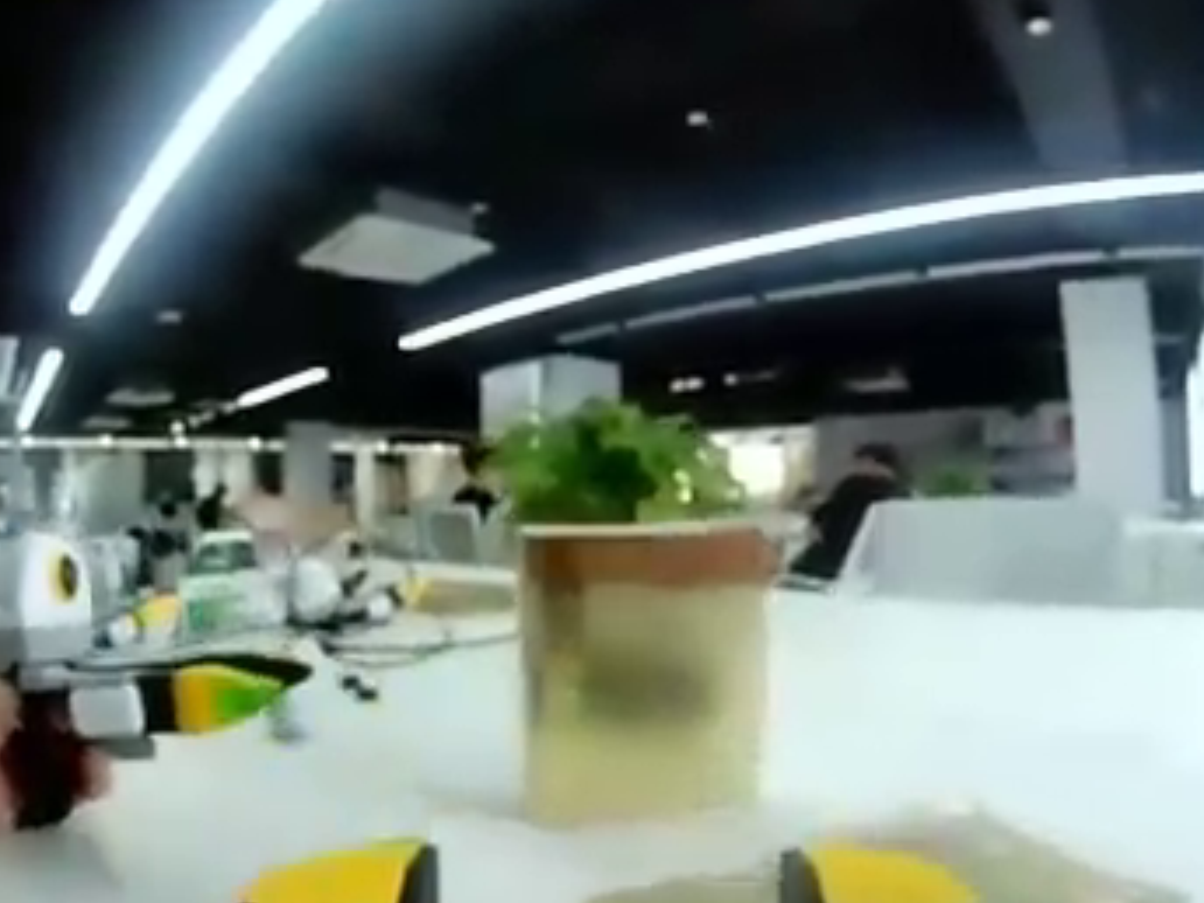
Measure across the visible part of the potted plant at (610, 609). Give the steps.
Real size: about 12.8 cm
Endpoints: (519, 618), (767, 596)
Size in the image = sqrt((767 - 519)^2 + (618 - 596)^2) = 249 px
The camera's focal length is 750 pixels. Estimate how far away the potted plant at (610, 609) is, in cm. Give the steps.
Depth = focal length * real size / size in the image = 750 * 12.8 / 249 = 38.6 cm
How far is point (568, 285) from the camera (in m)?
4.785
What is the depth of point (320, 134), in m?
3.060
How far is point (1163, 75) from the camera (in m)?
2.243
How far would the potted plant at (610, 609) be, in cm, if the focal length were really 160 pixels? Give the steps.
Depth = focal length * real size / size in the image = 160 * 12.8 / 249 = 8.2 cm
